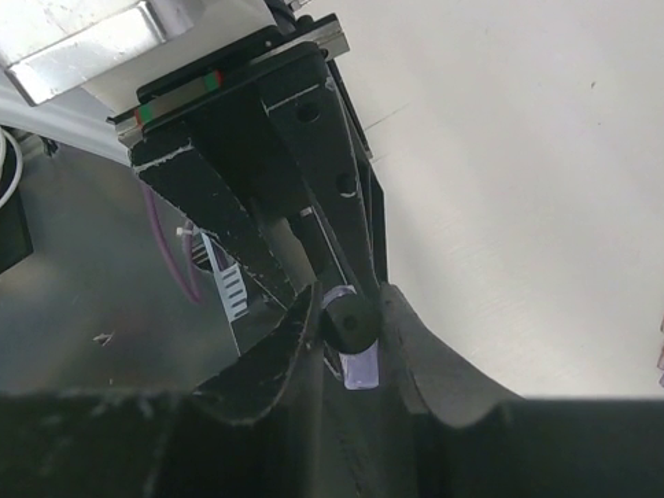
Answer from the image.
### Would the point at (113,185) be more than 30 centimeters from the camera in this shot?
Yes.

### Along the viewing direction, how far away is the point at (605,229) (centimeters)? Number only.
46.6

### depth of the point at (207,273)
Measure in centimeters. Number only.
59.1

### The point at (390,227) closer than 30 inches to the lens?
Yes.

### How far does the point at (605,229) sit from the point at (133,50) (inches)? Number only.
17.9

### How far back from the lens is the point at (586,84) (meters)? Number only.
0.511

